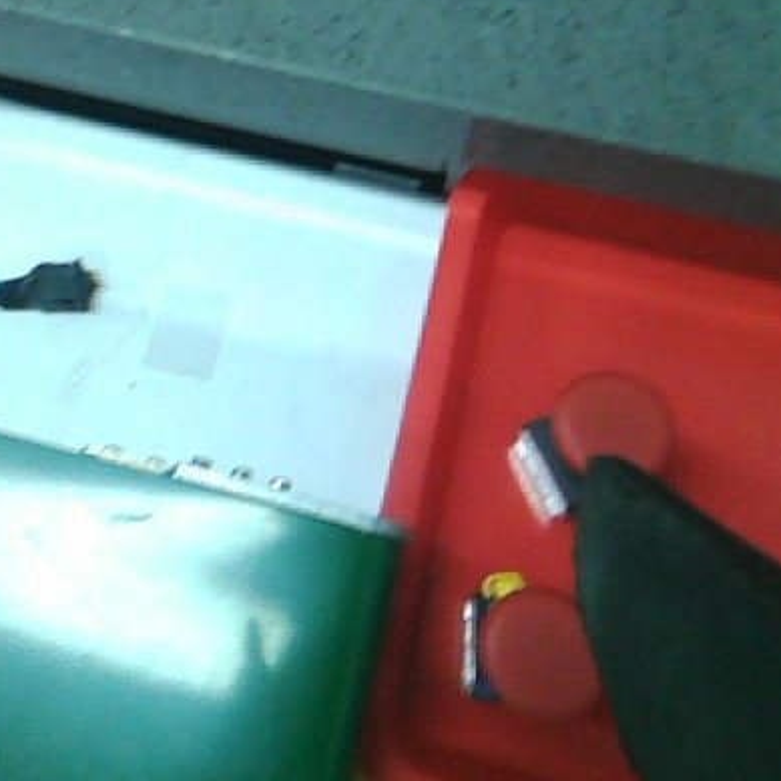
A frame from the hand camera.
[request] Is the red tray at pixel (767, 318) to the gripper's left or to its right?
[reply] right
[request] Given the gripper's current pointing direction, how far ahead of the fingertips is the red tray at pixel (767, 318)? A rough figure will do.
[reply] 28cm
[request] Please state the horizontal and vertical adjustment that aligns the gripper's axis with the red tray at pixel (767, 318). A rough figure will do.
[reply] 20cm to the right, then 9cm down
